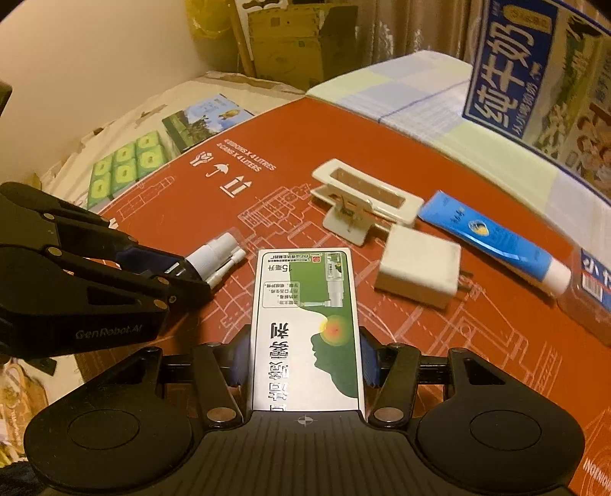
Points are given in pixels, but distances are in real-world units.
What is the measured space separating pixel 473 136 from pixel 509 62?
0.116 meters

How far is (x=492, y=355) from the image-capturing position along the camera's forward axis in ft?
0.494

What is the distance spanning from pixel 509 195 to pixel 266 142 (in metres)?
0.266

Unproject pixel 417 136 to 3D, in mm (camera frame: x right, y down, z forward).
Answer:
(128, -143, 284)

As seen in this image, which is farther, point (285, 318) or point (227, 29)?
point (227, 29)

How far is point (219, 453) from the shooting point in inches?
1.79

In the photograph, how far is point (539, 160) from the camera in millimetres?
260

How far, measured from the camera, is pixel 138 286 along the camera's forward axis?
112 millimetres

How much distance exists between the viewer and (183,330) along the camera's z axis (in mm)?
175

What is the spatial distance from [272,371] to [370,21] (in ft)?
5.913

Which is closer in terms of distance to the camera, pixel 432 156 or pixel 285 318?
pixel 285 318

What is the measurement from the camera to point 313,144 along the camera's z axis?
0.938 ft

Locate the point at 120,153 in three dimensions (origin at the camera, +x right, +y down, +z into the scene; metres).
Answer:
(-0.557, -0.335, 0.695)

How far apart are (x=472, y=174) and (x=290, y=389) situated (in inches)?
10.58

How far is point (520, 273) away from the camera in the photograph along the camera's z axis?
0.564 ft

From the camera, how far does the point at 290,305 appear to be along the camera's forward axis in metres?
0.126

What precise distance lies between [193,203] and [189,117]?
60.3 centimetres

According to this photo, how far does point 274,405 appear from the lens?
10.1cm

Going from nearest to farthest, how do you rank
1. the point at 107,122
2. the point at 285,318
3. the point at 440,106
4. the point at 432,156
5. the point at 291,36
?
1. the point at 285,318
2. the point at 432,156
3. the point at 440,106
4. the point at 291,36
5. the point at 107,122

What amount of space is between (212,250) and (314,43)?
1.034 metres

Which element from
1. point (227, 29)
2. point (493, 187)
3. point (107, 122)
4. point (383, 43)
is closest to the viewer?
point (493, 187)

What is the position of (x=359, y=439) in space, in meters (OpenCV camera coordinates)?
(0.011, 0.036, 0.050)

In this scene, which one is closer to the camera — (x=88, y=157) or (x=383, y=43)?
(x=88, y=157)
